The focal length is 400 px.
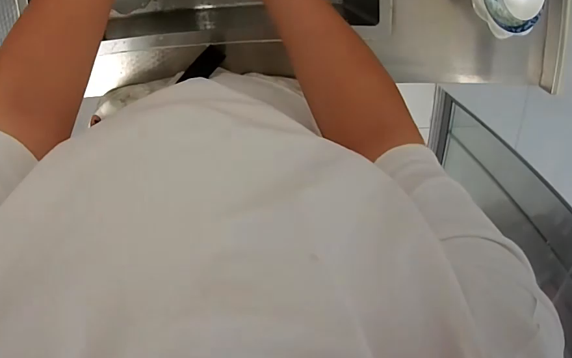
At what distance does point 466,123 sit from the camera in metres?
1.501

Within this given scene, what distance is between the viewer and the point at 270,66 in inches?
27.42

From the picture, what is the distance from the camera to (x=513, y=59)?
2.686 ft

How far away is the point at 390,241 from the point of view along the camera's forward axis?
0.245 meters

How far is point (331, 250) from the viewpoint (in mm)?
233

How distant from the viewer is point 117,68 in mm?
672

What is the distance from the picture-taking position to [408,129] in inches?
16.45
